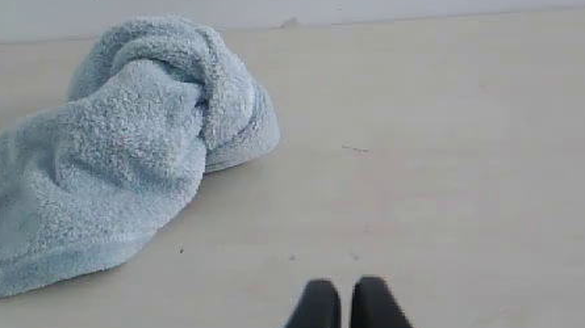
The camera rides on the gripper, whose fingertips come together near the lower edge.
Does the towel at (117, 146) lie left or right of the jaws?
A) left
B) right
A
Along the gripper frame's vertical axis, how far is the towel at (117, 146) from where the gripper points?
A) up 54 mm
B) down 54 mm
B
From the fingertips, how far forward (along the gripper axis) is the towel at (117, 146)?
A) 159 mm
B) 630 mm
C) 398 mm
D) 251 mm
D
